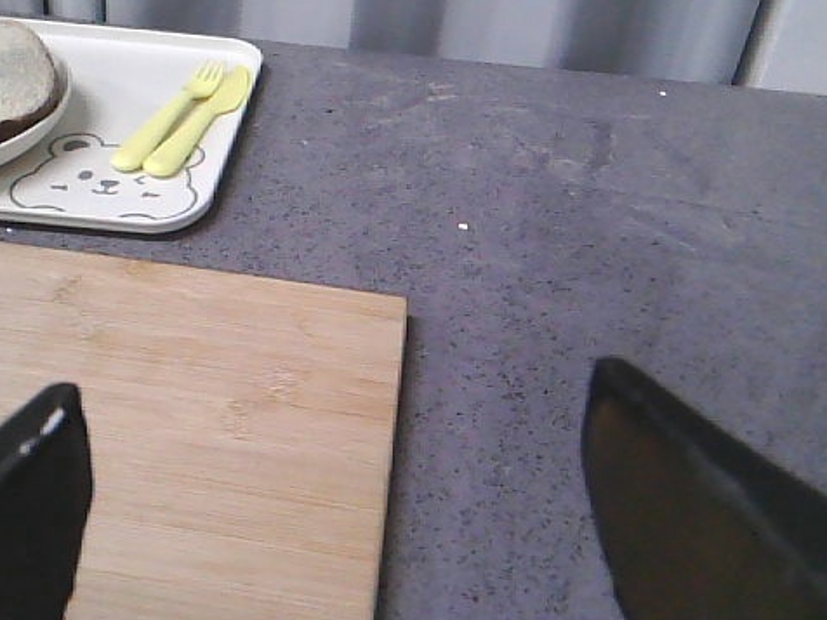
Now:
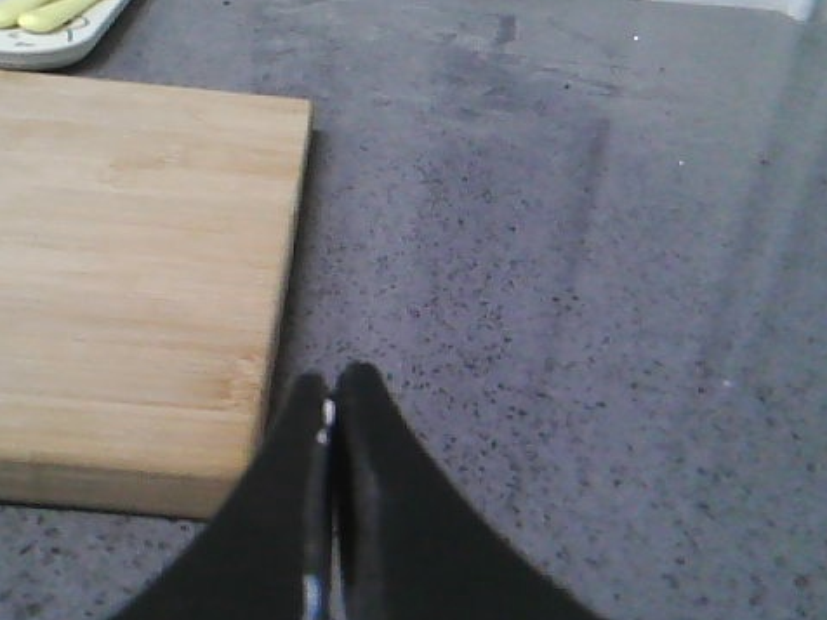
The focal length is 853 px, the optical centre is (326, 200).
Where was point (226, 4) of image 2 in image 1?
[330, 113]
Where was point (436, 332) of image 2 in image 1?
[509, 617]
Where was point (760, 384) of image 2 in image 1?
out of view
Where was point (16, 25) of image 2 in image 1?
[142, 168]
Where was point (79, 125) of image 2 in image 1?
[203, 345]
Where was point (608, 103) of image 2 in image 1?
[694, 270]
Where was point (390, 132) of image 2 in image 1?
[478, 320]
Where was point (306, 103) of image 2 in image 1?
[402, 301]
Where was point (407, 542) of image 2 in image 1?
on the gripper
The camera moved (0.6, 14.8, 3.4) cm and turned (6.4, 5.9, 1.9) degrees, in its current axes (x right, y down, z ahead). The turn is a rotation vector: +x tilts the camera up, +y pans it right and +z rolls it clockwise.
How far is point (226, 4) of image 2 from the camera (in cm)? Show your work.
Same point in image 1: (330, 113)
Lens distortion: small
With the camera's turn undone = (330, 113) rotated by (-6.4, -5.9, -1.9) degrees = (241, 210)
Shift in y = 210 − 4 = 206 px
Pixels from centre = 210 − 200 = 10 px
Depth = (focal length × move down − pixels from centre × move ahead) / shift = (853 × 14.8 − 10 × 3.4) / 206 = (12624.4 − 34) / 206 = 12590.4 / 206 = 61.1 cm
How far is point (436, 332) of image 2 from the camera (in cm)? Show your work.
Same point in image 1: (509, 617)
Lens distortion: small
With the camera's turn undone = (509, 617) rotated by (-6.4, -5.9, -1.9) degrees = (443, 728)
Shift in y = 728 − 332 = 396 px
Pixels from centre = 728 − 200 = 528 px
Depth = (focal length × move down − pixels from centre × move ahead) / shift = (853 × 14.8 − 528 × 3.4) / 396 = (12624.4 − 1795.2) / 396 = 10829.2 / 396 = 27.3 cm
